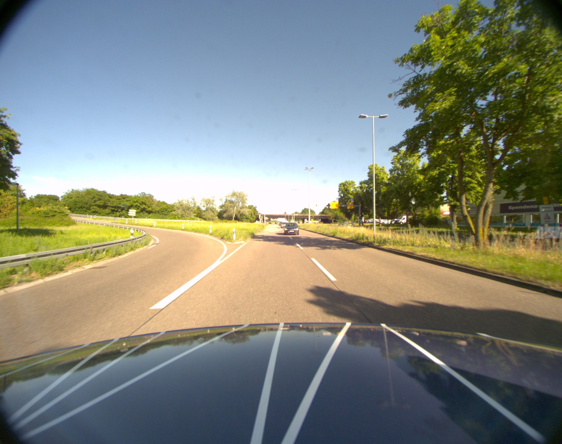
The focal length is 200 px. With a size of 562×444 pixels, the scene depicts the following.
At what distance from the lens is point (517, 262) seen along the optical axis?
6.00 meters

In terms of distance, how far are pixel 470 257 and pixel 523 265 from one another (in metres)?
1.24

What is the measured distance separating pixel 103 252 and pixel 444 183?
37.0 metres

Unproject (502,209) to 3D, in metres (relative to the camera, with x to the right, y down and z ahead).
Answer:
(34.17, -2.24, 30.62)

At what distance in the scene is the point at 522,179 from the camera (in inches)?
753

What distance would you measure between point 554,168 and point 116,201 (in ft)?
313

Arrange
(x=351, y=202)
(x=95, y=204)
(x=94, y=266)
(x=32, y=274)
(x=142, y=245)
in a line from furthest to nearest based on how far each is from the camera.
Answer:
(x=95, y=204) > (x=351, y=202) > (x=142, y=245) > (x=94, y=266) > (x=32, y=274)

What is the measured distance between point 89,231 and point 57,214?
20743mm

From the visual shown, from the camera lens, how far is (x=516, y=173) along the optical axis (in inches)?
802

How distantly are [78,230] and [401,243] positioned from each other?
3417 cm

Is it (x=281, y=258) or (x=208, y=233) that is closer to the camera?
(x=281, y=258)

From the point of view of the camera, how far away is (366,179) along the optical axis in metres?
51.9

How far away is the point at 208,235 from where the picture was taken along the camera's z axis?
76.7 feet

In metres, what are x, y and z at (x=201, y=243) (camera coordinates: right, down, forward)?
(-6.64, 1.60, 16.29)

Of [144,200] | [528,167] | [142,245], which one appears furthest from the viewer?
[144,200]

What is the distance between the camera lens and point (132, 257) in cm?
1070

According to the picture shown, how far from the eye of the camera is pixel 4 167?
32.4ft

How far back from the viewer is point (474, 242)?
24.3 feet

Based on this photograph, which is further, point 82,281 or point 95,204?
point 95,204

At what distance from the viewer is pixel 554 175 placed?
17.2m

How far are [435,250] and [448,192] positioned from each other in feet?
86.0

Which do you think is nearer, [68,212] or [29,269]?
[29,269]

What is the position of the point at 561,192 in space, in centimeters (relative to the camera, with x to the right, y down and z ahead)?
(2631, -301, 1857)
